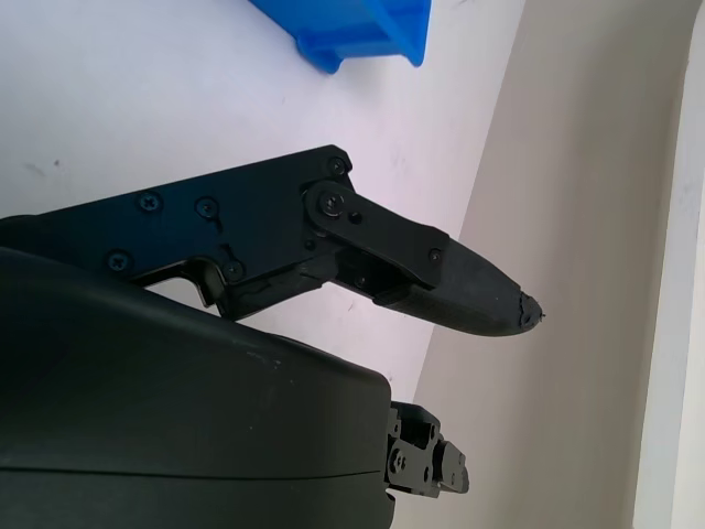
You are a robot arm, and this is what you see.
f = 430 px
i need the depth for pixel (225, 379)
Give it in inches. 2.5
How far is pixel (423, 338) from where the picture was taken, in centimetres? 49.4
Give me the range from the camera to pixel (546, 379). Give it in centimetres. 44.3
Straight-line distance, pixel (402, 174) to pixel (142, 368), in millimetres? 381
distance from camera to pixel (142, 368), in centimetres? 5.5
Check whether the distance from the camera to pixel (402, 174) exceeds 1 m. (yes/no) No.
